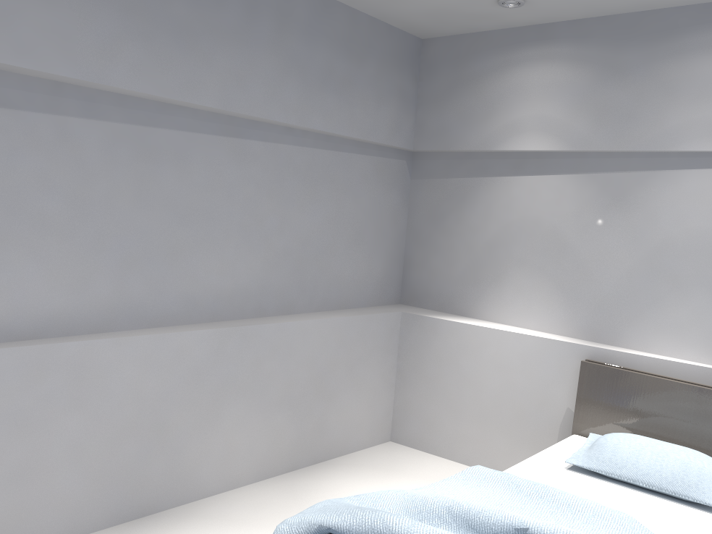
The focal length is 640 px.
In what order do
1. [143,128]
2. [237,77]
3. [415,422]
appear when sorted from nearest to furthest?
1. [143,128]
2. [237,77]
3. [415,422]

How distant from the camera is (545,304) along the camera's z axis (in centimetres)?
394

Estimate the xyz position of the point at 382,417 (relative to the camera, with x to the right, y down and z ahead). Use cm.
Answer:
(18, 101, 431)

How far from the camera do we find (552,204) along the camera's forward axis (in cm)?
390

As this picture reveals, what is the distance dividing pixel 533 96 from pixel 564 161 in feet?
1.44

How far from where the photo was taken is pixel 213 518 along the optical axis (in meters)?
3.15

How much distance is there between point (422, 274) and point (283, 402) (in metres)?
1.44

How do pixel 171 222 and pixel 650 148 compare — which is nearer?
pixel 171 222

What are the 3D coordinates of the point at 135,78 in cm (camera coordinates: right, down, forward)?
(-96, -82, 279)

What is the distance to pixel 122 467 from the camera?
9.85 ft

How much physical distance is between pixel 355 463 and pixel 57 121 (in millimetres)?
2558

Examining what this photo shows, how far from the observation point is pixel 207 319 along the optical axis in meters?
3.41

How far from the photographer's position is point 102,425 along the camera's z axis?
291 centimetres

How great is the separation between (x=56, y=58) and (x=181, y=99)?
59 cm

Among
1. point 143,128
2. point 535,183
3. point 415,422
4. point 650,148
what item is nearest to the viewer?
point 143,128

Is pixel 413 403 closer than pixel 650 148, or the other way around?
pixel 650 148

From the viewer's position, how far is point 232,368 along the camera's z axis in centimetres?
338

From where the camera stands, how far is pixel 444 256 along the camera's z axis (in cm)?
442

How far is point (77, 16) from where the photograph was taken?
101 inches

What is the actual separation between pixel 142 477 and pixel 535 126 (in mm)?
2919

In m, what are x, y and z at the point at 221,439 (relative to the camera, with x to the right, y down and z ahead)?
(-0.71, 0.91, 3.39)

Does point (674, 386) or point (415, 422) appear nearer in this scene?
point (674, 386)

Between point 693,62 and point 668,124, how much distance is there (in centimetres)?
32
